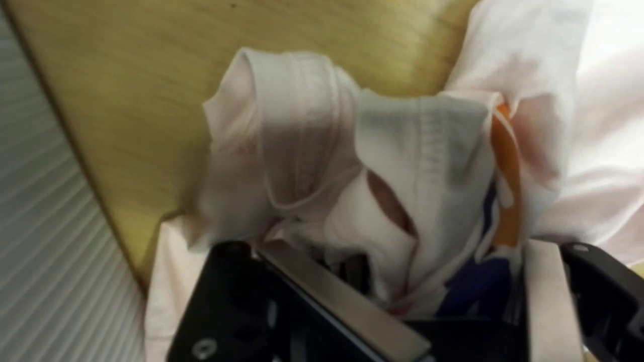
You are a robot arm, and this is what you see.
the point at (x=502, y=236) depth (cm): 11.5
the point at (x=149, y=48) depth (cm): 13.6
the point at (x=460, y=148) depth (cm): 10.6
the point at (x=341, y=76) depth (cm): 13.3
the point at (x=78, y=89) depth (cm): 14.2
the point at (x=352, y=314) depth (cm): 8.6
